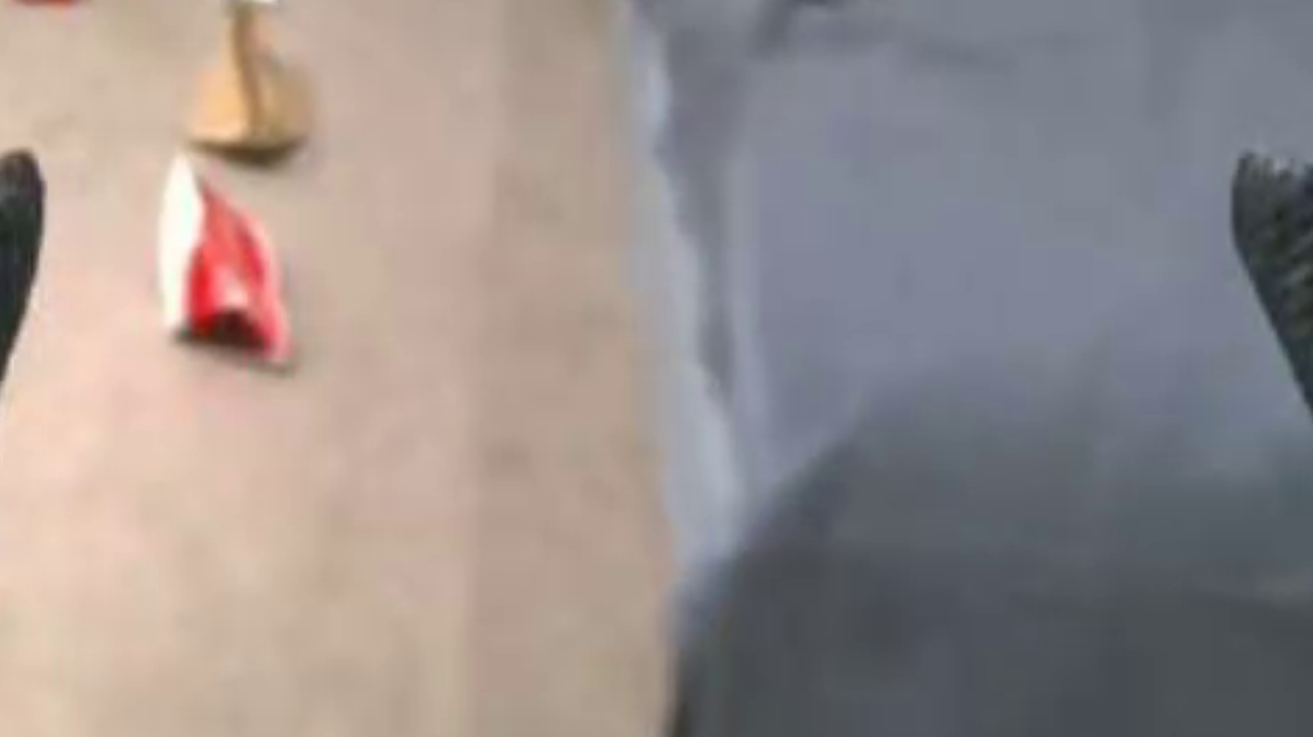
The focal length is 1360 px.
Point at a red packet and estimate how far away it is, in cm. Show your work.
Location: (223, 273)
Opposite edges: (159, 264), (279, 264)
Apparent size = 279 - 159 = 120 px
True size ≈ 8.2 cm
Depth = focal length · true size / apparent size = 1360 · 8.2 / 120 = 92.9 cm
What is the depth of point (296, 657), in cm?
66.7
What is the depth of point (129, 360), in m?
0.872
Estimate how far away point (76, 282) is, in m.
0.957
